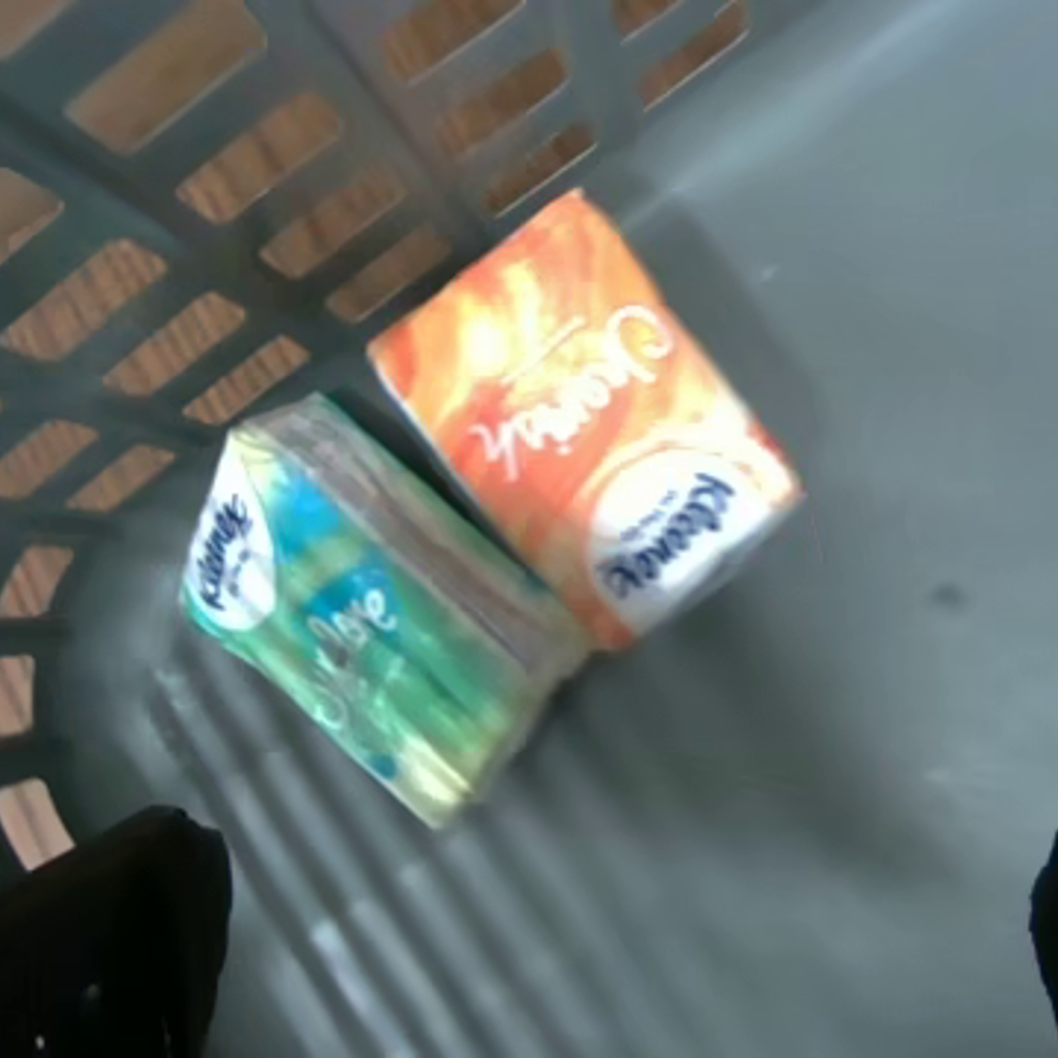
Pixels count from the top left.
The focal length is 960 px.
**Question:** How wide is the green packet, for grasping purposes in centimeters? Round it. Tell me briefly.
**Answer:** It measures about 5 cm.

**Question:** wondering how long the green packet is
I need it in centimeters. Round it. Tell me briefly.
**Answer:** I make the green packet about 7 cm.

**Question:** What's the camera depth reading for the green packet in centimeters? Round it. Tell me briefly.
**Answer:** It's about 17 cm away.

